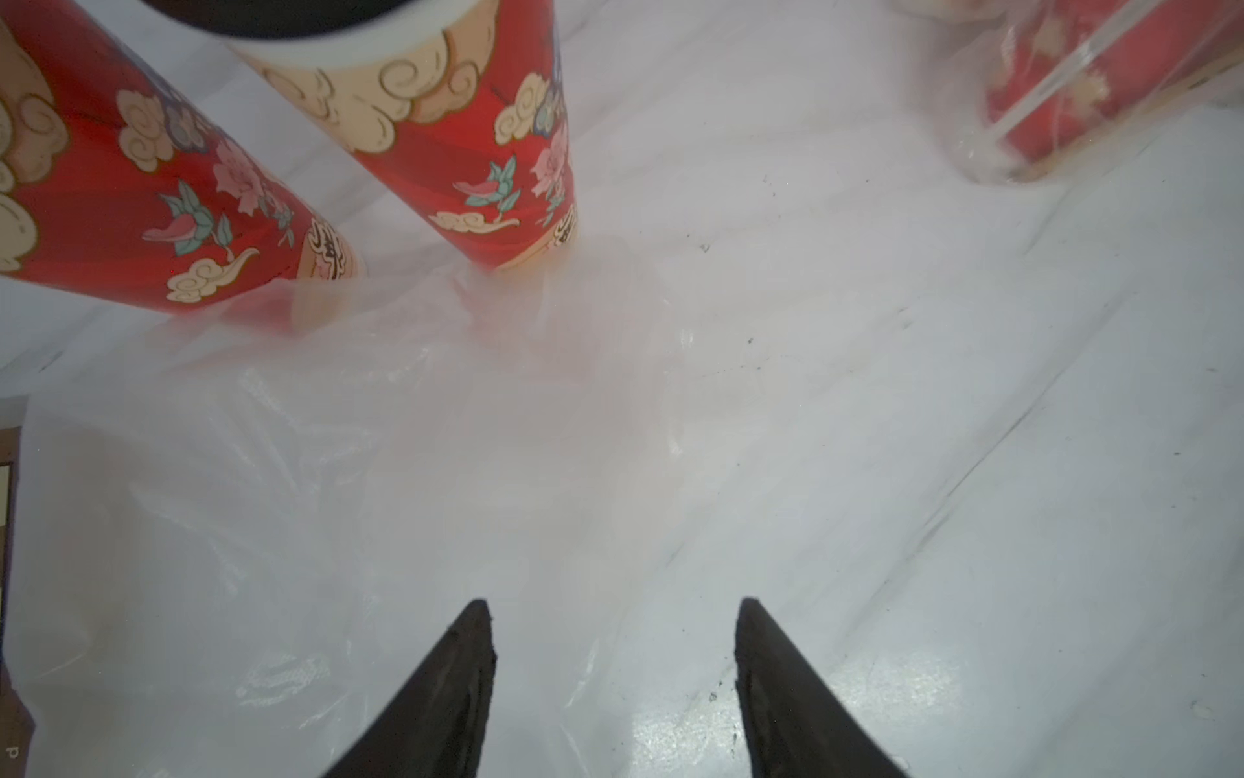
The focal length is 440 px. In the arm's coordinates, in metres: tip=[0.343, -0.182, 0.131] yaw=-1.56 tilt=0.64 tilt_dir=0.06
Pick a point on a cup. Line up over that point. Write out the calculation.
Cup: pixel (429, 82)
Where the gripper would land: (625, 534)
Gap right in the image ≈ -0.038 m
Gap up in the image ≈ 0.108 m
Image right, in the arm's axes = (cos(yaw), sin(yaw)) = (cos(-1.56), sin(-1.56)) = (0.011, -1.000)
Image up, in the arm's axes = (-sin(yaw), cos(yaw)) = (1.000, 0.011)
Move = gap right × image right + gap up × image up = -0.038 × (0.011, -1.000) + 0.108 × (1.000, 0.011) = (0.108, 0.039) m
Goal = tip + move = (0.343, -0.182) + (0.108, 0.039) = (0.451, -0.143) m
Length of the move = √(0.108² + 0.039²) = 0.115 m
Lined up already (within 0.02 m)? 0.115 ≥ 0.02, so no
